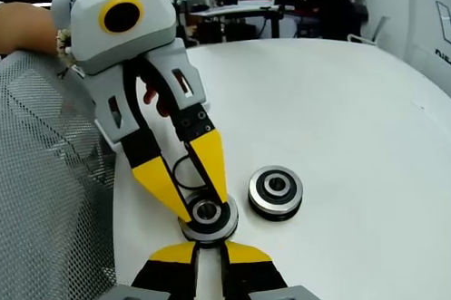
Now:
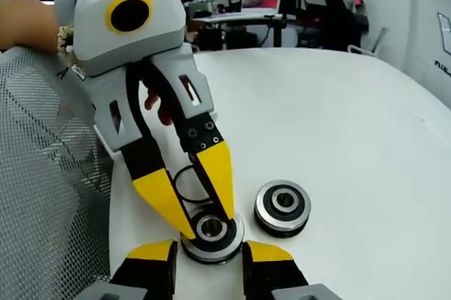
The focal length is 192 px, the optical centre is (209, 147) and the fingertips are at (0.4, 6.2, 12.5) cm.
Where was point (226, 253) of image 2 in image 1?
[220, 235]
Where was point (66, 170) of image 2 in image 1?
[72, 166]
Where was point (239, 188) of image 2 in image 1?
[231, 173]
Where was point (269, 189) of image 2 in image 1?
[262, 175]
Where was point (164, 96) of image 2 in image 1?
[161, 90]
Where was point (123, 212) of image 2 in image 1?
[126, 201]
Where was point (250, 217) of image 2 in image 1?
[244, 201]
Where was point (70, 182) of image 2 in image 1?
[75, 176]
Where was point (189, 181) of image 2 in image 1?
[187, 170]
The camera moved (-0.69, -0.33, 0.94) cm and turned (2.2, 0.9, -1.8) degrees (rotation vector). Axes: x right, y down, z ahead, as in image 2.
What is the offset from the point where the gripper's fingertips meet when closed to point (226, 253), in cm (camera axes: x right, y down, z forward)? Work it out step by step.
Match in image 1: (220, 235)
Lens distortion: too large to triangulate
Estimated depth ≈ 10.3 cm
Right of the camera ≈ 1.0 cm
Down from the camera ≈ 6.4 cm
From the fingertips = (right, down, depth) - fingertips = (1.0, 6.4, 10.3) - (0.4, 6.2, 12.5) = (0.6, 0.2, -2.2) cm
If I closed now, would that point be between the fingertips? yes
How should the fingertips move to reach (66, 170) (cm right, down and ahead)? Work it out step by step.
Match in image 1: (72, 166)
Lens distortion: too large to triangulate
Estimated depth ≈ 15.9 cm
Right of the camera ≈ -14.9 cm
Down from the camera ≈ 2.5 cm
From the fingertips = (right, down, depth) - fingertips = (-14.9, 2.5, 15.9) - (0.4, 6.2, 12.5) = (-15.3, -3.7, 3.4) cm
If I closed now, would that point be between the fingertips? no
